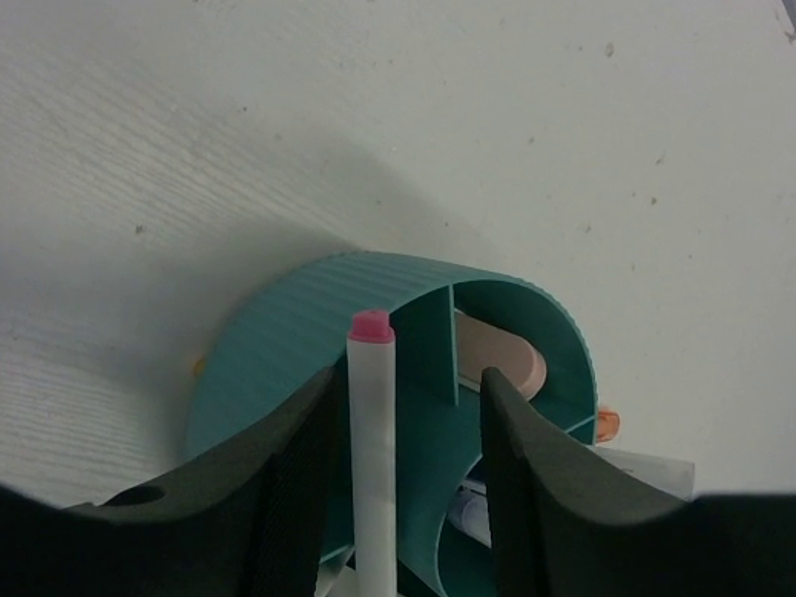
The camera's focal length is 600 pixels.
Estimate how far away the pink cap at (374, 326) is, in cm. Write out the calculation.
True size ≈ 1.0 cm
Edge pixels: (351, 326), (390, 326)
Size in the image = 390 − 351 = 39 px
Depth = focal length × true size ÷ size in the image = 600 × 1.0 ÷ 39 = 15.4 cm
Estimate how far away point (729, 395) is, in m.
0.542
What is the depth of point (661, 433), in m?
0.478
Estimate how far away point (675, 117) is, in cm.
40.6
